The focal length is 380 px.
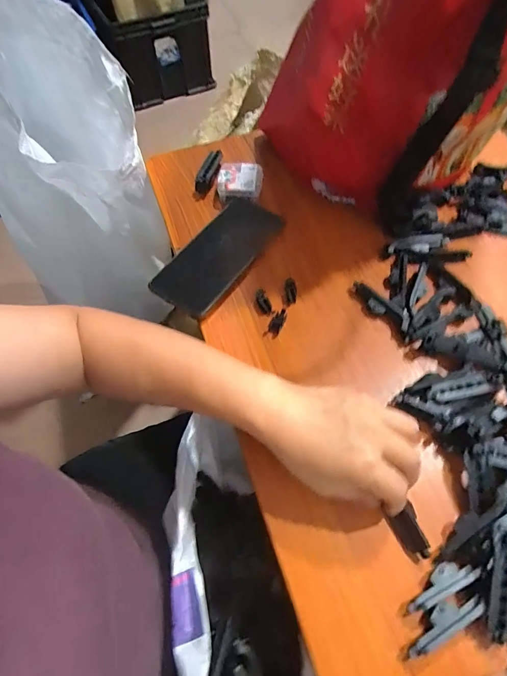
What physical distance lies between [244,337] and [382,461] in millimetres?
181

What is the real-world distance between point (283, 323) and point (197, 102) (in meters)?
1.67

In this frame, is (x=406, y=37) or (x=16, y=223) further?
(x=16, y=223)

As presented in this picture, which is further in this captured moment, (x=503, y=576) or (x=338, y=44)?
(x=338, y=44)

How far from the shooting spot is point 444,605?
26.7cm

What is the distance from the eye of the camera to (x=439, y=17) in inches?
10.52

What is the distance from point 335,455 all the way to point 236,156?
0.45 meters

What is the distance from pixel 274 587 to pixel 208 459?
15.3 cm

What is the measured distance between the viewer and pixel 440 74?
0.32 meters

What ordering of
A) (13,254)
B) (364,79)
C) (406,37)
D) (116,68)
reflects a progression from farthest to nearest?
(13,254) > (116,68) > (364,79) > (406,37)

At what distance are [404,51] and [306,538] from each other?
39.5cm

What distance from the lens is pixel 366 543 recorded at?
29.2 centimetres

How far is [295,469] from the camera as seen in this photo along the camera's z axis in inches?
10.95

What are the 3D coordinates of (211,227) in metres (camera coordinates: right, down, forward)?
(-0.050, -0.132, 0.450)

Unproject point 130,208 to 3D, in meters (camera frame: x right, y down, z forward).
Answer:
(-0.185, -0.195, 0.565)

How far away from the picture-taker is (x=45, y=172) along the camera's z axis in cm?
41.8

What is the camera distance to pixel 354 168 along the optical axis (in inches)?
17.62

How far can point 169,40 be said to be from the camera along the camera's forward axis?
58.67 inches

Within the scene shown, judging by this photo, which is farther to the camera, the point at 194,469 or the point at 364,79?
the point at 194,469

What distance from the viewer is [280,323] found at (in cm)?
39.0

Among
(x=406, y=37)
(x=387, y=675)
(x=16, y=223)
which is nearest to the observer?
(x=387, y=675)

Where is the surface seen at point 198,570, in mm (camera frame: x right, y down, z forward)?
(-50, 212, 343)

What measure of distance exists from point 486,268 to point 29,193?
2.145 feet
